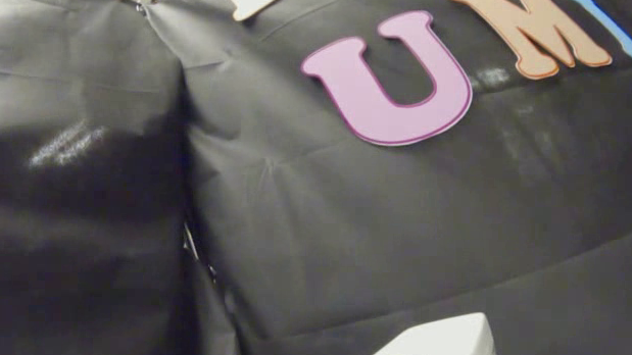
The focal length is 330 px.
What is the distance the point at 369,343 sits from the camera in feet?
1.702

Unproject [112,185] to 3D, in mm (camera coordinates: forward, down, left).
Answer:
(457, -3, 312)

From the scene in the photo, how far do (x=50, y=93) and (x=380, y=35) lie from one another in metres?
0.628

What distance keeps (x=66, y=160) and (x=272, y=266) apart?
1.397 feet

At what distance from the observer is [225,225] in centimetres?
65.3

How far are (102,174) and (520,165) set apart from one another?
68.9 centimetres

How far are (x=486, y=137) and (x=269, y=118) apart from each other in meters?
0.430

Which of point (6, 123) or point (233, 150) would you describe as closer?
point (6, 123)

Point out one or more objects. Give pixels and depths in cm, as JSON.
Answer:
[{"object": "black cloth wall", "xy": [13, 237], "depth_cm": 28.0}]

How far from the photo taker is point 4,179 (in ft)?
0.974

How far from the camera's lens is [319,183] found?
25.01 inches

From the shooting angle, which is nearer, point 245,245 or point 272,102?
point 245,245

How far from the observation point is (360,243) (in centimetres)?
58.2

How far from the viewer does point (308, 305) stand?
0.569 m

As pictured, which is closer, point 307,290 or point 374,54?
point 307,290

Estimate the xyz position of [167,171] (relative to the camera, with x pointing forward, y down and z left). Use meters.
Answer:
(0.590, -0.023, 0.274)

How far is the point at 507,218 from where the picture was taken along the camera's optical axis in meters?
0.508

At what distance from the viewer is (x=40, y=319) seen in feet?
0.843
